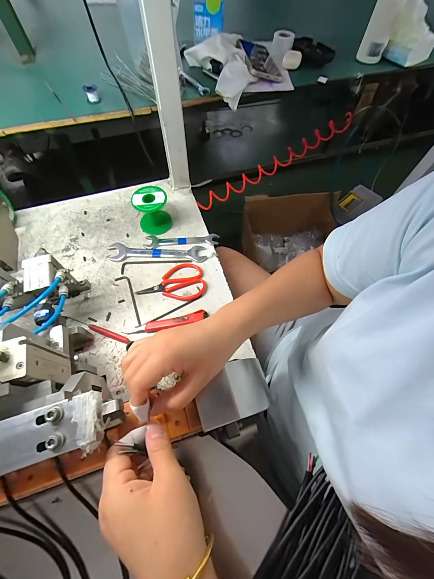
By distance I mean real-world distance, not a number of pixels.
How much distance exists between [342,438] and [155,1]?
54.5 centimetres

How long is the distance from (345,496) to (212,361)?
0.15 m

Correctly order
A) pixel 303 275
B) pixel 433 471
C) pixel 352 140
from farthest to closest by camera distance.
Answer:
1. pixel 352 140
2. pixel 303 275
3. pixel 433 471

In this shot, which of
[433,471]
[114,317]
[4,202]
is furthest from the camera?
[4,202]

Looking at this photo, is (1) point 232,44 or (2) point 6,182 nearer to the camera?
(1) point 232,44

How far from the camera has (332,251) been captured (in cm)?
32.4

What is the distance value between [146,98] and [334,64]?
475mm

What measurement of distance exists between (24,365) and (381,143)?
2137 mm

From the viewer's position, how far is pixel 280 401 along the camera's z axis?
373 mm

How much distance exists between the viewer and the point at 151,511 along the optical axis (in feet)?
0.60

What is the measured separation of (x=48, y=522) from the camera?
25.5cm

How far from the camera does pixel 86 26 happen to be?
57.7cm

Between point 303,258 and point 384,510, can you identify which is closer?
point 384,510

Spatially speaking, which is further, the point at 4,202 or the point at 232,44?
the point at 232,44

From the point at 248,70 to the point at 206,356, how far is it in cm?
62.6

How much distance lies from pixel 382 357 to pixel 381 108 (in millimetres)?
1258

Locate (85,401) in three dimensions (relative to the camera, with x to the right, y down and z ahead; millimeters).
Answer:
(-112, 95, 218)

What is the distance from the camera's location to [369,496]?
18.4 cm

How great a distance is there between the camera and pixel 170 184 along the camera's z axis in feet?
2.04

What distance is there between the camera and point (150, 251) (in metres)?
0.53

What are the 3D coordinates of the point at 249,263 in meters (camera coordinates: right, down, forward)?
(0.084, -0.067, 0.667)

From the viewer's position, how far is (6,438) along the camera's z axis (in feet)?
0.67

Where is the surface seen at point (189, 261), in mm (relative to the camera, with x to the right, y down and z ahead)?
(-57, -58, 526)
